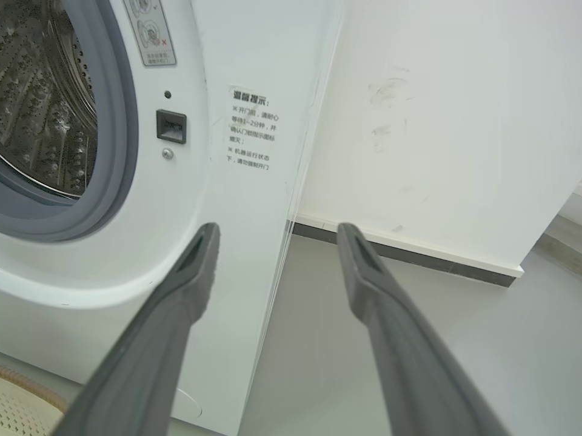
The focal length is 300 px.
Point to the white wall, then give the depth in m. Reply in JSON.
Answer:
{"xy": [432, 121], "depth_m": 0.750}

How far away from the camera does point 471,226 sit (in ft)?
2.847

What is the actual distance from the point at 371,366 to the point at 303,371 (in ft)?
0.486

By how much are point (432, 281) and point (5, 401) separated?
0.972 m

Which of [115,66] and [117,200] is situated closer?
[115,66]

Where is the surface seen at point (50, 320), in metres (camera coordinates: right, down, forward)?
(-0.310, 0.132, 0.360)

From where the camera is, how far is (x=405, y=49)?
0.684 m

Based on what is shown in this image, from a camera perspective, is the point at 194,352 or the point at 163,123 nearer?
the point at 163,123

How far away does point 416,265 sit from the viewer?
0.957m

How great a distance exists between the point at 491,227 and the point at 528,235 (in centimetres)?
10.7

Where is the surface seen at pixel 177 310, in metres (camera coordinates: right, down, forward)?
(-0.029, 0.024, 0.075)

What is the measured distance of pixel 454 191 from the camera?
0.826 m

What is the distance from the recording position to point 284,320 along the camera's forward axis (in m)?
0.691

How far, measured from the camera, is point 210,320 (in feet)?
0.988

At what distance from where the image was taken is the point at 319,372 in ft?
1.966

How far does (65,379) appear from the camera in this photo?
1.530ft

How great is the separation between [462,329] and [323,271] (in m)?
0.374

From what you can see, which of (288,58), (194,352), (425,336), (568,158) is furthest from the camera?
(568,158)
